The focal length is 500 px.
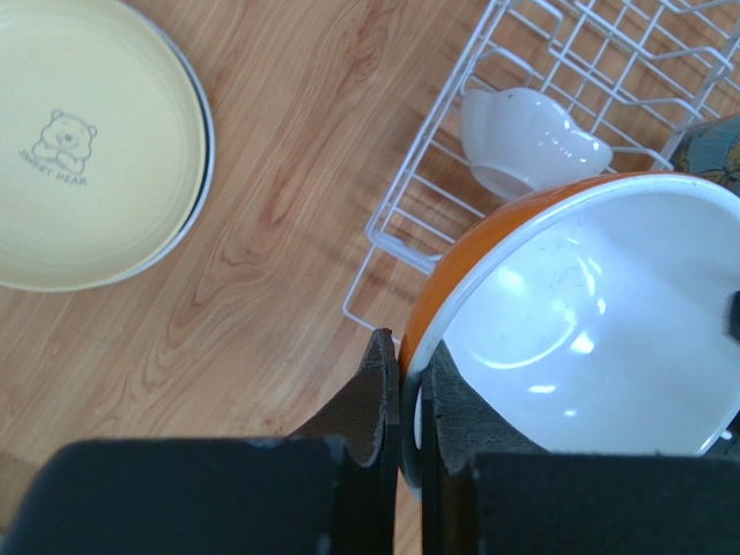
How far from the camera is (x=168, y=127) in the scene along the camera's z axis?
1.193 feet

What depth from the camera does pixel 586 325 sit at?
17.2 centimetres

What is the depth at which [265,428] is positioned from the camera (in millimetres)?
407

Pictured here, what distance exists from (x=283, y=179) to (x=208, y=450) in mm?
366

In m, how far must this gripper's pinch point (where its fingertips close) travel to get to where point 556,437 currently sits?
0.066

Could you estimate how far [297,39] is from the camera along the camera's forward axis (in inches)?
14.77

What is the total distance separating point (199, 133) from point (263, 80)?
69mm

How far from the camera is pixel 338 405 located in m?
0.090

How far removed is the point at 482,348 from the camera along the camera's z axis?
16.8 cm

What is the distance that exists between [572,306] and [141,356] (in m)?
0.335

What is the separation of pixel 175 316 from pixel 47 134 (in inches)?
5.87

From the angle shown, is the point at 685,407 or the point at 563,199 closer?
the point at 563,199

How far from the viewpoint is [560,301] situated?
17.0 cm

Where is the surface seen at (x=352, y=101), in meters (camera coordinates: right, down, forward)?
(-0.013, -0.134, 0.383)

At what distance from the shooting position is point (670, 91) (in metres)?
0.387

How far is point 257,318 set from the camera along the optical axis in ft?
1.302

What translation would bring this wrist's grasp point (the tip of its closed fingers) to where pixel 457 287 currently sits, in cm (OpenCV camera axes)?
(0.6, -1.8, -4.4)

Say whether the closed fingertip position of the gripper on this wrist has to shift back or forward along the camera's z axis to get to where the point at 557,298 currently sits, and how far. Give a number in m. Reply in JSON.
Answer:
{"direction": "forward", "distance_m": 0.021}

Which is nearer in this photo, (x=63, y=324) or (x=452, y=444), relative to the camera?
(x=452, y=444)

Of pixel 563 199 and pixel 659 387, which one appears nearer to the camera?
pixel 563 199

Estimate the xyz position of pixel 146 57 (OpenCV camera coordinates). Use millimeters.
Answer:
(-151, -150, 354)

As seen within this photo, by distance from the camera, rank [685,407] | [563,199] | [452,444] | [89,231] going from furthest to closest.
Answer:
[89,231], [685,407], [563,199], [452,444]

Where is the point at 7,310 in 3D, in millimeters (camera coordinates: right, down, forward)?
(-261, 24, 384)

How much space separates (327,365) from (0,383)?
9.37 inches

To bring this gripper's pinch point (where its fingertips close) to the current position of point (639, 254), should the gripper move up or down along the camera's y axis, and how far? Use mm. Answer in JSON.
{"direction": "up", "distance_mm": 27}

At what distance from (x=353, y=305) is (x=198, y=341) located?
0.398 feet

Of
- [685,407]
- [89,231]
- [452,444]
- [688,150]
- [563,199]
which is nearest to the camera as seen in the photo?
[452,444]
